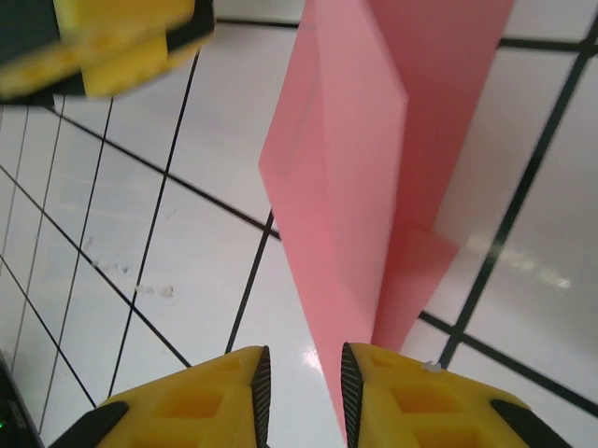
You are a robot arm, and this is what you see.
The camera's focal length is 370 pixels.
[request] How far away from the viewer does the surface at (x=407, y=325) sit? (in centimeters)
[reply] Seen from the camera, the surface at (x=407, y=325) lies at a depth of 14.2 centimeters.
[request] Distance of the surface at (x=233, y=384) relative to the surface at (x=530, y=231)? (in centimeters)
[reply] Taking depth into account, the surface at (x=530, y=231) and the surface at (x=233, y=384) are 10.4 centimeters apart.
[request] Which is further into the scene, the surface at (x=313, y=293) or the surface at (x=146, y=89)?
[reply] In terms of distance to the camera, between the surface at (x=313, y=293) and the surface at (x=146, y=89) the larger belongs to the surface at (x=146, y=89).
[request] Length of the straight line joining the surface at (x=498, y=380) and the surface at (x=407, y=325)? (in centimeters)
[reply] The vector from the surface at (x=498, y=380) to the surface at (x=407, y=325) has a length of 3.4 centimeters.
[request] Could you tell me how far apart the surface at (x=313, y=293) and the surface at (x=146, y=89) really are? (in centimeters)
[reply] The surface at (x=146, y=89) lies at a distance from the surface at (x=313, y=293) of about 20.0 centimeters.
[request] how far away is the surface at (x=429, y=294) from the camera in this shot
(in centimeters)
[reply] The surface at (x=429, y=294) sits 13.8 centimeters from the camera.
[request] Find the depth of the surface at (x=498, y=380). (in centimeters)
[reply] Measured from the camera, the surface at (x=498, y=380) is 12.3 centimeters away.
